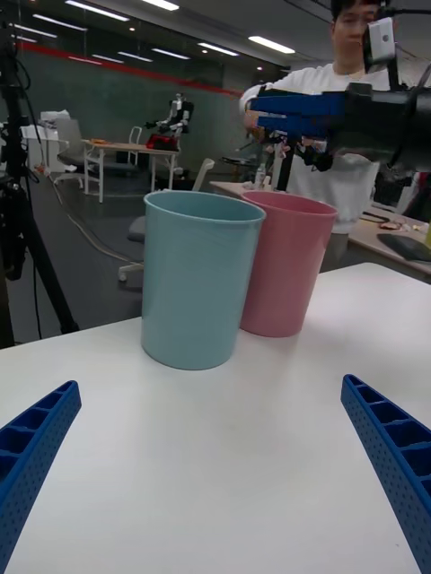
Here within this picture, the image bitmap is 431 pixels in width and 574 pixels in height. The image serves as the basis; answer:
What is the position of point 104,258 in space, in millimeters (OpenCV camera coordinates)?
(-853, -235, 2745)

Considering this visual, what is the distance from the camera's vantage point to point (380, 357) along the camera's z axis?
0.548 metres

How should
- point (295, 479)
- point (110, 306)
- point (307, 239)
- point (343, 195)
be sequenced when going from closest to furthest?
point (295, 479) → point (307, 239) → point (343, 195) → point (110, 306)

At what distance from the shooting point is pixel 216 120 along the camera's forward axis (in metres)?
5.601

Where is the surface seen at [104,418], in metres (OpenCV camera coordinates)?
(-0.111, 0.132, 0.357)

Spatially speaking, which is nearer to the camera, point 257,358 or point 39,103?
point 257,358

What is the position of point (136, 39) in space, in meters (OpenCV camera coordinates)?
(-1.063, -3.444, 4.808)

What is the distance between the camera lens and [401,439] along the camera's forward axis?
12.6 cm

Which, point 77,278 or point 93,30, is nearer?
point 77,278

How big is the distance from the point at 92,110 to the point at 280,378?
5.361 m

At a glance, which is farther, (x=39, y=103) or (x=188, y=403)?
(x=39, y=103)

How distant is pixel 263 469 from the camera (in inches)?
13.15

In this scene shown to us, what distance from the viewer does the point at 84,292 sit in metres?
2.207

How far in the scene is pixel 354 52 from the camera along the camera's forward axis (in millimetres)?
1005

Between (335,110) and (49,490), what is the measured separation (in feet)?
1.461

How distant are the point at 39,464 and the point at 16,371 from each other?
0.327m

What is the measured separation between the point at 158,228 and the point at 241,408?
0.221 meters

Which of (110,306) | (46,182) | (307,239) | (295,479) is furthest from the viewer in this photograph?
(46,182)

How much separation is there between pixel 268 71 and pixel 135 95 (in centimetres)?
220.1

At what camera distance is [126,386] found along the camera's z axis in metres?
0.403

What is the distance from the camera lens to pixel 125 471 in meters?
0.308

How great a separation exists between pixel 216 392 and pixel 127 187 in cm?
473.3

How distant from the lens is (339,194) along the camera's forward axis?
1209 mm
